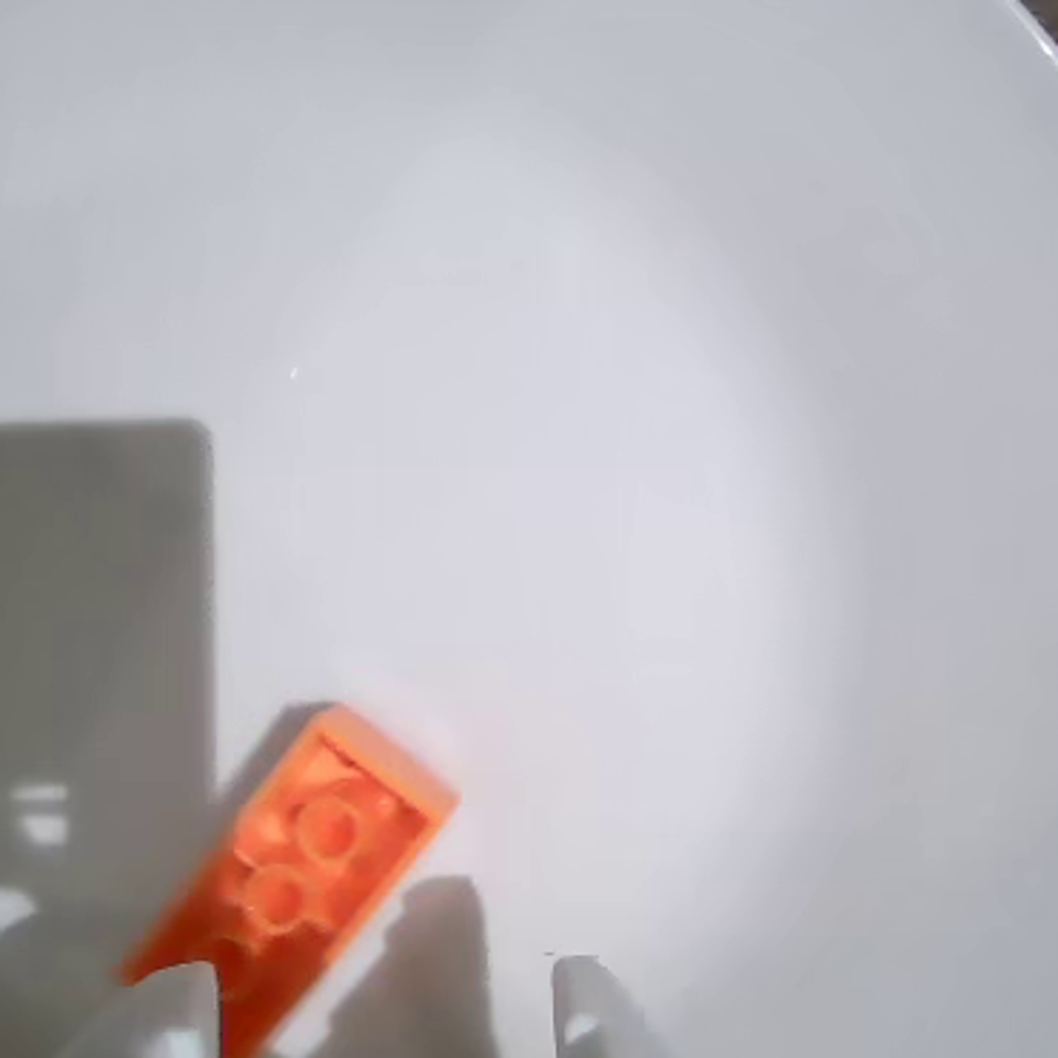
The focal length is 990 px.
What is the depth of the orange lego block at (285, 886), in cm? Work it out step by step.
Actual size ~ 1.8 cm
Endpoints: (230, 842), (352, 940)
Apparent size = sqrt((352 - 230)**2 + (940 - 842)**2) = 156 px
Depth = focal length * actual size / apparent size = 990 * 1.8 / 156 = 11.4 cm
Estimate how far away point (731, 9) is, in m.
0.11
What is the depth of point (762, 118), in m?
0.11
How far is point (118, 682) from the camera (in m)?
0.13
